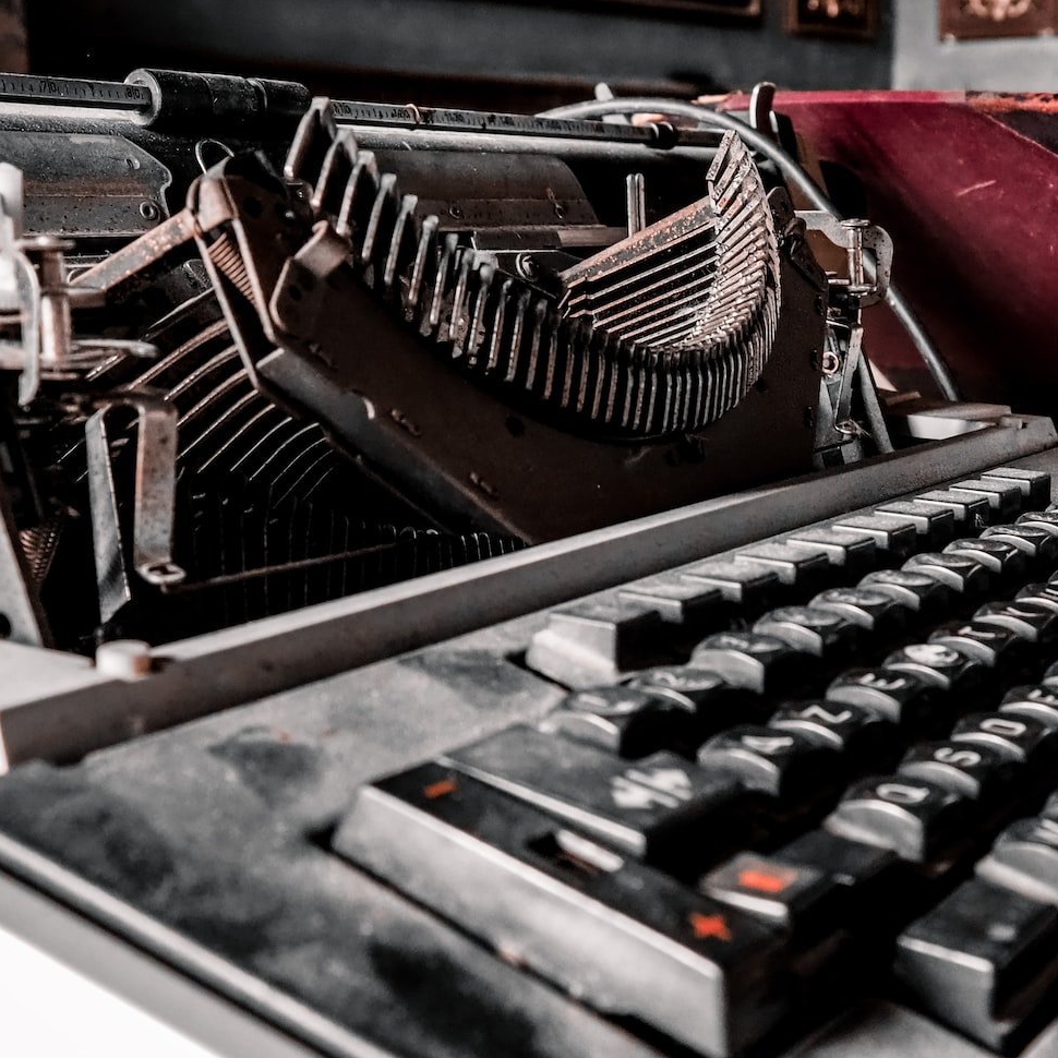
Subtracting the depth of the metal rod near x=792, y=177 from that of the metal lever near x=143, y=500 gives -24cm.
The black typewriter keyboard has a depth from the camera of 24cm.
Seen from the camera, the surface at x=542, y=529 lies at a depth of 33cm.
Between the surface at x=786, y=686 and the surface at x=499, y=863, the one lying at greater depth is the surface at x=786, y=686.
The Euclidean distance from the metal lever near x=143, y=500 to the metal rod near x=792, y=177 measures 27cm.
